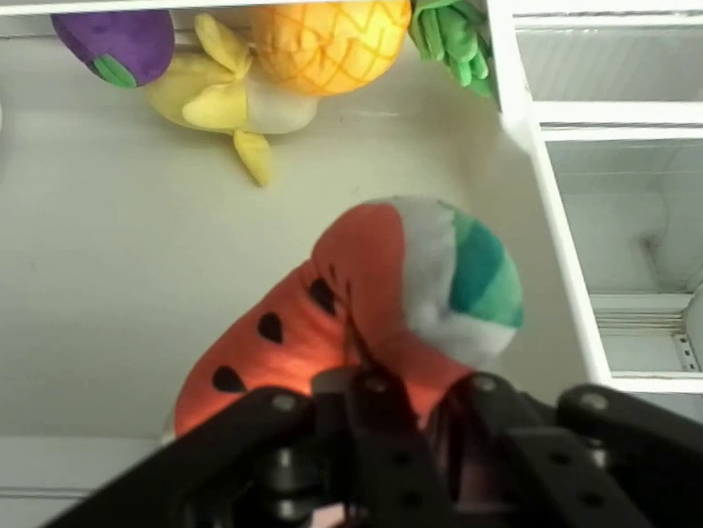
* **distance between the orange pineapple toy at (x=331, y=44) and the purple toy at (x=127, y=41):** 128mm
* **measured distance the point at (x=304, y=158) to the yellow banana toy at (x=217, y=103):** 83mm
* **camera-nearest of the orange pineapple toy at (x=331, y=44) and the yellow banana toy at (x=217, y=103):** the orange pineapple toy
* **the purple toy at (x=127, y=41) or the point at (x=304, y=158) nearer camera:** the purple toy at (x=127, y=41)
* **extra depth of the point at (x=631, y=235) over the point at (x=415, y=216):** 1104mm
